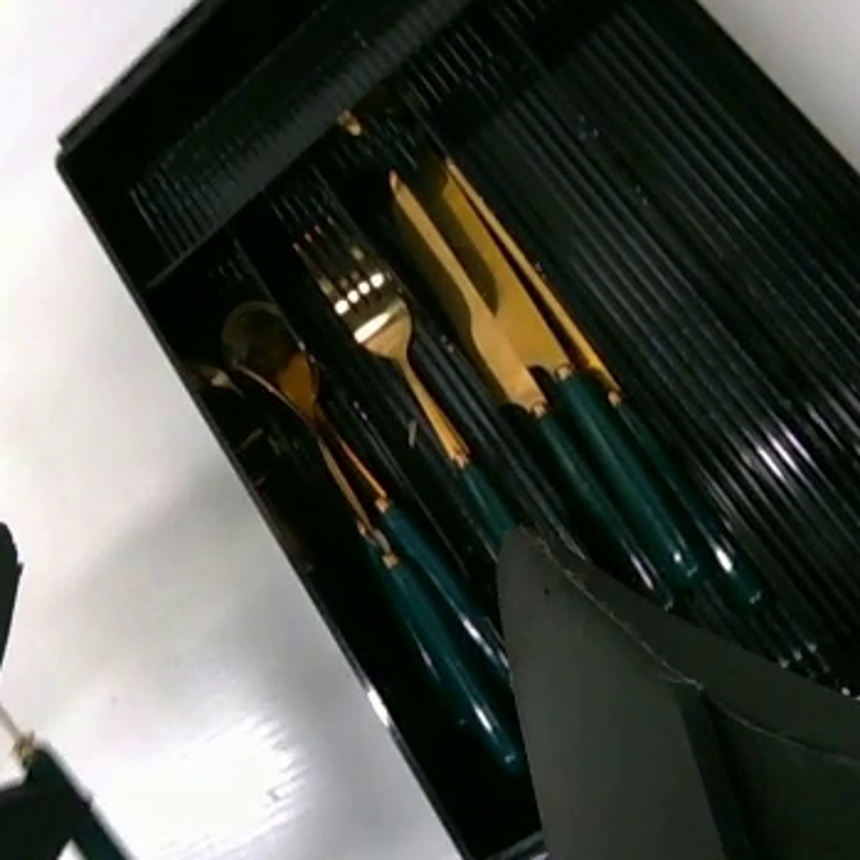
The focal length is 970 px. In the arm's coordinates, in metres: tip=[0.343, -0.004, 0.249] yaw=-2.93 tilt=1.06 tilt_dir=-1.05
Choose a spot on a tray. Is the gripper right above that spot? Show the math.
Tray: at (826, 336)
Where the gripper would land: (575, 538)
Error right in the picture ≈ 0.083 m
Error up in the picture ≈ 0.066 m
Picture right, in the arm's axes = (cos(yaw), sin(yaw)) = (cos(-2.93), sin(-2.93)) = (-0.978, -0.210)
Picture up, in the arm's axes = (-sin(yaw), cos(yaw)) = (0.210, -0.978)
Move = error right × picture right + error up × picture up = 0.083 × (-0.978, -0.210) + 0.066 × (0.210, -0.978) = (-0.067, -0.082) m
Goal = tip + move = (0.343, -0.004) + (-0.067, -0.082) = (0.276, -0.086) m
Length of the move = √((-0.067)² + (-0.082)²) = 0.106 m
Lined up (within 0.02 m)? 0.106 ≥ 0.02, so no
